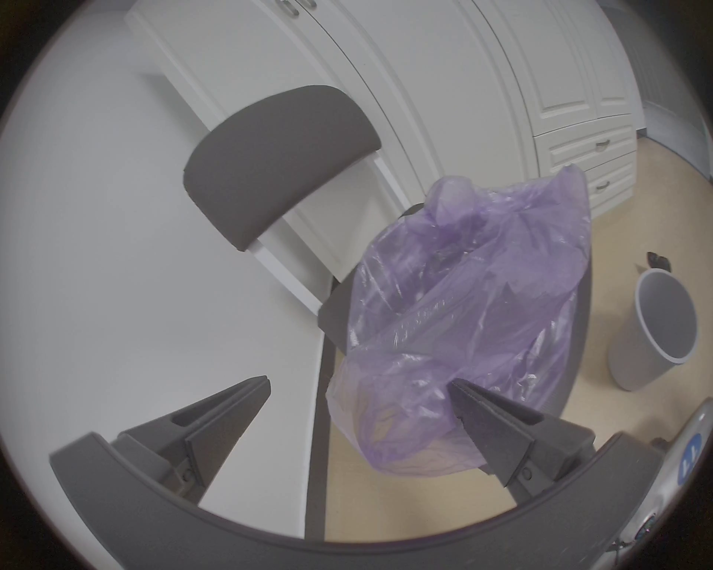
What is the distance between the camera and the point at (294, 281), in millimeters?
around 350 millimetres

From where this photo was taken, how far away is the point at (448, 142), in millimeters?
around 399 millimetres

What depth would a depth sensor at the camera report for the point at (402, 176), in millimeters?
around 470 millimetres

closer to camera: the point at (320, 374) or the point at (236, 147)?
the point at (236, 147)

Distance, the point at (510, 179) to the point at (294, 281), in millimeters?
around 671 millimetres

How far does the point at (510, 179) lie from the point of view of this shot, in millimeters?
around 440 millimetres

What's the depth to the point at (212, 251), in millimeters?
around 519 millimetres

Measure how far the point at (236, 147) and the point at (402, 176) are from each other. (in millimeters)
around 400 millimetres

